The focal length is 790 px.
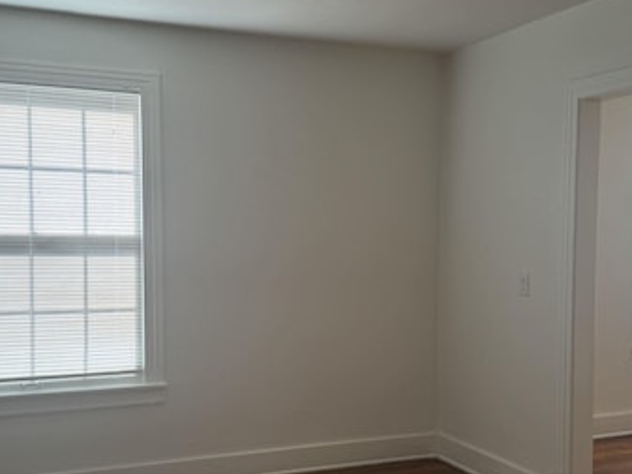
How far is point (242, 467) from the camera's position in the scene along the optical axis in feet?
15.0

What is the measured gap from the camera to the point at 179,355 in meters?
4.45

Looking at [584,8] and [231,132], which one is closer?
[584,8]

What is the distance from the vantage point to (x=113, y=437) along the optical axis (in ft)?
14.2

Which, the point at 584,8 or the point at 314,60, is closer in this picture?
the point at 584,8

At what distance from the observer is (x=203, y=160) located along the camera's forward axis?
4506 mm

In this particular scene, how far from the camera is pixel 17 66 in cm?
413

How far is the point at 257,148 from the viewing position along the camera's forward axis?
4.62 meters

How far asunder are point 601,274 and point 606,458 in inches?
49.7

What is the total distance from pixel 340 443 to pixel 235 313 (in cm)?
106

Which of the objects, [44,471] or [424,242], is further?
[424,242]

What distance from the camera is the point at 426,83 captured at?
504cm

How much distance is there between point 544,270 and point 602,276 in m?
1.61

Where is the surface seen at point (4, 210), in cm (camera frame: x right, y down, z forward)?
(-159, -13, 413)

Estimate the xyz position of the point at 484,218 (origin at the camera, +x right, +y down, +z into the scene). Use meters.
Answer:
(0.99, -0.11, 4.64)

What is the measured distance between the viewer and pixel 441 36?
4.59 m

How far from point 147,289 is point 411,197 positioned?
1738 millimetres

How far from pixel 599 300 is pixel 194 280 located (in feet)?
9.44

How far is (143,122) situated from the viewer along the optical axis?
14.4 feet

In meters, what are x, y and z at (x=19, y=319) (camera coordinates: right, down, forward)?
(-1.54, 0.43, 4.16)

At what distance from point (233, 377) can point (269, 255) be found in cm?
74
